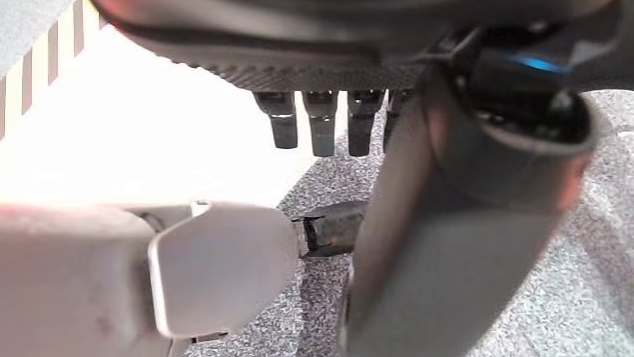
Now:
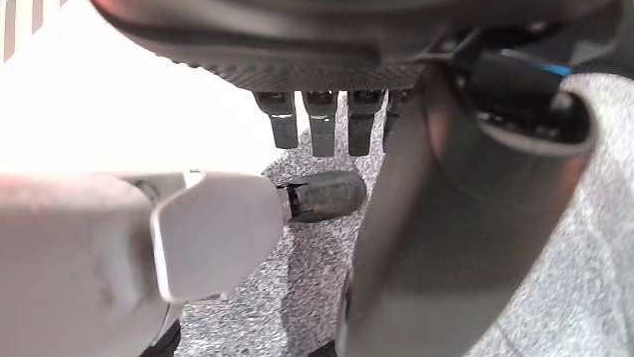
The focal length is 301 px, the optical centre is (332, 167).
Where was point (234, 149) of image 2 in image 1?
[247, 185]
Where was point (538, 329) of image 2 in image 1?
[578, 354]
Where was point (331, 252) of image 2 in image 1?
hidden
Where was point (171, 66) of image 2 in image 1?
[183, 108]
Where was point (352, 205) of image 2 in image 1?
hidden
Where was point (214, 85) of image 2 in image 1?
[225, 123]
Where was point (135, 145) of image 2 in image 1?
[151, 188]
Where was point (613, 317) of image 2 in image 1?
out of view
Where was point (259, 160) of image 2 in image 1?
[273, 194]
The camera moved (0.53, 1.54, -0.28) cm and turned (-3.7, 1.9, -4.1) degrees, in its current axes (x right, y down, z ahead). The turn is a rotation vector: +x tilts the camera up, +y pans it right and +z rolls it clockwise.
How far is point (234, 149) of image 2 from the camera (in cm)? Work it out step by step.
In image 1: (247, 185)
Lens distortion: small
Corrected for the turn = (247, 185) rotated by (3.7, -1.9, 4.1) degrees = (236, 159)
Disparity in y = 159 - 149 = 10 px
Pixels from centre = 159 - 167 = -8 px
Depth = (focal length × move down - pixels from centre × move ahead) / disparity = (301 × 1.54 - (-8) × (-0.28)) / 10 = (463.54 - 2.24) / 10 = 461.3 / 10 = 46.1 cm
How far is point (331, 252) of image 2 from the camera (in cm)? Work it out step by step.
In image 1: hidden, so can't triangulate
Depth by eye ≈ 44.8 cm
